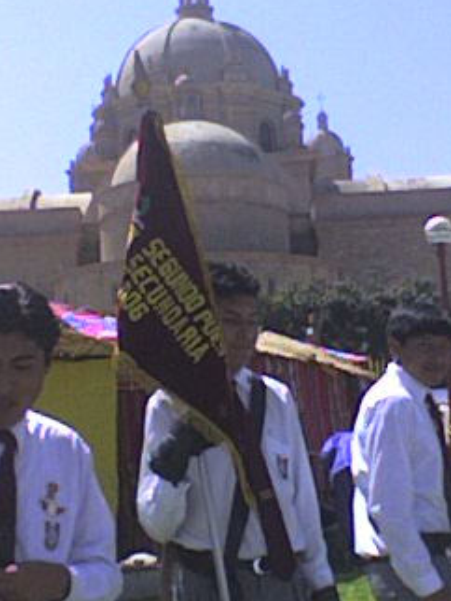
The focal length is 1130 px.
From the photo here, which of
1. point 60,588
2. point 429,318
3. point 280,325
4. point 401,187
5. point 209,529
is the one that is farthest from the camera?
point 401,187

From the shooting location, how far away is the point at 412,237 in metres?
60.6

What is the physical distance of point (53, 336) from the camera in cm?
316

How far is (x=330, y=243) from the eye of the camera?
60995 mm

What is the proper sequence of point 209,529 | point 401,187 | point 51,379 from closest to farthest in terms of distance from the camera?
point 209,529, point 51,379, point 401,187

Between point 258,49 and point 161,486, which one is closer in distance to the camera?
point 161,486

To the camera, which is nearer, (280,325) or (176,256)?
(176,256)

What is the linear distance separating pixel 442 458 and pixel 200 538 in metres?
1.09

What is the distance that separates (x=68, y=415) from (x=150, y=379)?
25.7ft

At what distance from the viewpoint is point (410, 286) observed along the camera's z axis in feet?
158

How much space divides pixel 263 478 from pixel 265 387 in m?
0.35

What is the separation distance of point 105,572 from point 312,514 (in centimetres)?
95

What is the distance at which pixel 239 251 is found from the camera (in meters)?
49.7

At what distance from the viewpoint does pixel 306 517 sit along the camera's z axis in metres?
3.74

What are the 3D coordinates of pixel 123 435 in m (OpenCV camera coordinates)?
(-1.06, 1.41, 11.93)

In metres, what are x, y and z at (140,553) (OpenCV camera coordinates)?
(-0.87, 2.59, 11.82)

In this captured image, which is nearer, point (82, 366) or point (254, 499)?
point (254, 499)

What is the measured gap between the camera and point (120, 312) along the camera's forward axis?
11.8 ft

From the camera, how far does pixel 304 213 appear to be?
61973mm

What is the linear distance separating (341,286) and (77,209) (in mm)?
21395

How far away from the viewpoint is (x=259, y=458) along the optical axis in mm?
3664

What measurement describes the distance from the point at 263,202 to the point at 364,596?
42646 millimetres

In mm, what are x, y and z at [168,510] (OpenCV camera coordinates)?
(-176, 647, 3542)
